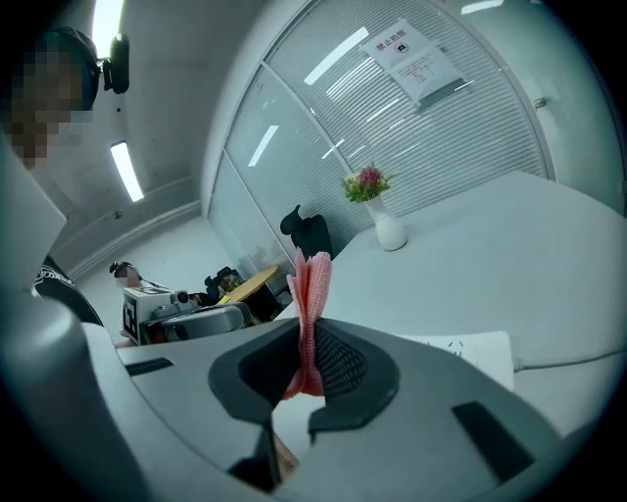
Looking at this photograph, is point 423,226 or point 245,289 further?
point 245,289

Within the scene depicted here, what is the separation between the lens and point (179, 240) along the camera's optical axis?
2877 millimetres

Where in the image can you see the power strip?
[469, 350]

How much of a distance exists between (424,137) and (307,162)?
820 mm

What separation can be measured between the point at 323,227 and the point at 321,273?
0.981 m

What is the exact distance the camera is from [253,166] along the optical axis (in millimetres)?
1459

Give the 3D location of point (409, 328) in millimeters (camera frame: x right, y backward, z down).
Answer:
(176, -213, 144)

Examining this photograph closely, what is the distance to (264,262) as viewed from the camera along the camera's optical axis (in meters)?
2.233

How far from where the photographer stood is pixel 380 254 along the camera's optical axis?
21.63 inches

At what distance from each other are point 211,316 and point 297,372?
0.328ft

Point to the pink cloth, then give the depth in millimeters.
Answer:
(311, 314), 94 millimeters

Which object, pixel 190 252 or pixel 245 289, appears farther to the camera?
pixel 190 252

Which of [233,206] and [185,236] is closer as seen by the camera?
[233,206]

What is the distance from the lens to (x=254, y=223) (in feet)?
6.337

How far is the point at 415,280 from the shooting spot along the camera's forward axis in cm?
30.6

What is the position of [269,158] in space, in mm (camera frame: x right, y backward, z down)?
(-383, -1270, -861)

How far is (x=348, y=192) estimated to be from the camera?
49.4cm

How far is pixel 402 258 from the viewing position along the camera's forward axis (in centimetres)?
42.9

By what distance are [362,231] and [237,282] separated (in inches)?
109.41
